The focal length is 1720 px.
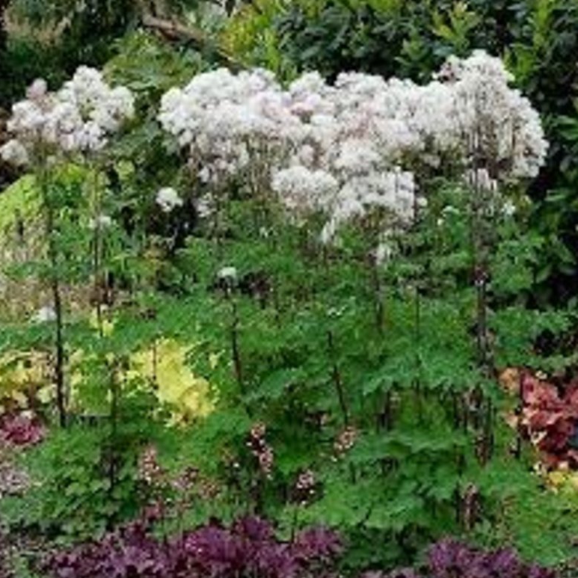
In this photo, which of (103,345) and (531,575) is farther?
(103,345)

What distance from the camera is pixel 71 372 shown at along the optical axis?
6.40 metres

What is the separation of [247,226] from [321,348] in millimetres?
610

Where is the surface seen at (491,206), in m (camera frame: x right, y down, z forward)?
(0.65, -0.26, 5.48)

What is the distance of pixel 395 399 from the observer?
559 centimetres

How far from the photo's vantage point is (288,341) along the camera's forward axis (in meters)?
5.51

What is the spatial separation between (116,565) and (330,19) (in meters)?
4.47

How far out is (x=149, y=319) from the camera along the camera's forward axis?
612cm

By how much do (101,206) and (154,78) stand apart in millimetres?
4145

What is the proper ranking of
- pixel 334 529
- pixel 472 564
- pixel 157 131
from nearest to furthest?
1. pixel 472 564
2. pixel 334 529
3. pixel 157 131

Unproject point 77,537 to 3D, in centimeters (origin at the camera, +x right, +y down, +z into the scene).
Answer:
(-75, 88, 607)

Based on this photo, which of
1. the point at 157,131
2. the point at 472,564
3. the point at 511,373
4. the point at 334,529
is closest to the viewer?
the point at 472,564

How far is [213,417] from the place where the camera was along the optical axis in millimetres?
5633

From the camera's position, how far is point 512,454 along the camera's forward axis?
235 inches

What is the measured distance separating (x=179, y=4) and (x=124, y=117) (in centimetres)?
957

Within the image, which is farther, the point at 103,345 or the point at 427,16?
the point at 427,16

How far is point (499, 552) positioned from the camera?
4.68 metres

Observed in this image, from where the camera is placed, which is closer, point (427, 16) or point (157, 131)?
point (427, 16)

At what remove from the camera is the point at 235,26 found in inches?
388

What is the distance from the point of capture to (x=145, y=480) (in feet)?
19.7

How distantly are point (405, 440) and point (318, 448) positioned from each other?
0.57m

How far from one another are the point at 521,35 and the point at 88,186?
212 centimetres

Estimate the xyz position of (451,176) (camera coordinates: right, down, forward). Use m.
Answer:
(0.55, -0.38, 5.80)
